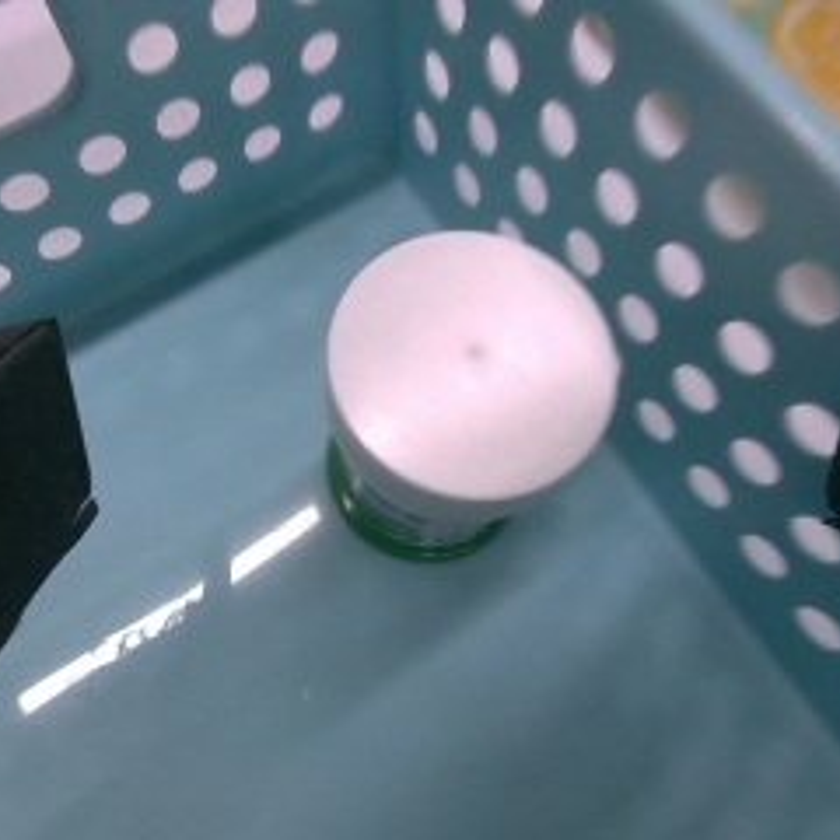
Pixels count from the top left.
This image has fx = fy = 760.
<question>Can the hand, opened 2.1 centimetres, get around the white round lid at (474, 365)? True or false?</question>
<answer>False</answer>
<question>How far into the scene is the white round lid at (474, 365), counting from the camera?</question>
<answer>10.2 centimetres.</answer>
